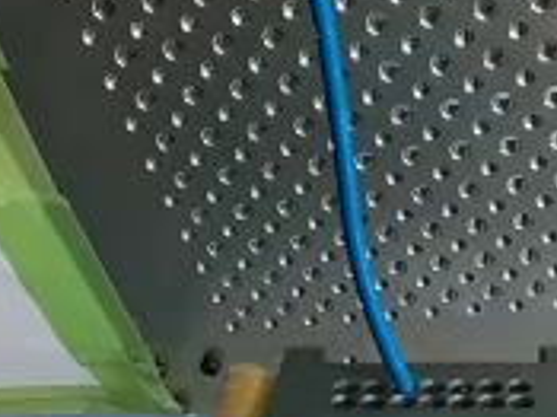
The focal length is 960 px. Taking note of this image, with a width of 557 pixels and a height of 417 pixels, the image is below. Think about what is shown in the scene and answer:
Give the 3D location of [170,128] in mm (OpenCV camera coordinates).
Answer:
(-43, -32, 402)

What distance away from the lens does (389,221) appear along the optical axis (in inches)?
16.12

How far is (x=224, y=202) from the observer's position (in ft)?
1.382

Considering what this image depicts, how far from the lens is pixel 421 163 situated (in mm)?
387

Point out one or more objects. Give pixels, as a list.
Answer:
- blue cable [342, 141]

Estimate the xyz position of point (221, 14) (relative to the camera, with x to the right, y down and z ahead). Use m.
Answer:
(-0.020, -0.071, 0.362)

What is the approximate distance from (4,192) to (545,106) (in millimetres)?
238

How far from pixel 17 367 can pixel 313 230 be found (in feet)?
0.669

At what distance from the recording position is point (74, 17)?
0.377 metres

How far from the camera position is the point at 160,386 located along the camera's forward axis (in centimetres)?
51.1

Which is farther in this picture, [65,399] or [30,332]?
[65,399]

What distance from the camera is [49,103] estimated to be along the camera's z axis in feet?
1.335

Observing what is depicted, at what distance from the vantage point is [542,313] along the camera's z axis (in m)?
0.428

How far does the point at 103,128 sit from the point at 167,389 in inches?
6.50

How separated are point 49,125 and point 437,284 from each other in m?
0.178

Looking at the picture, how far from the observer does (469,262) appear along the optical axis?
0.416 metres

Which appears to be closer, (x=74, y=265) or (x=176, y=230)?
(x=176, y=230)

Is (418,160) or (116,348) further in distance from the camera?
(116,348)
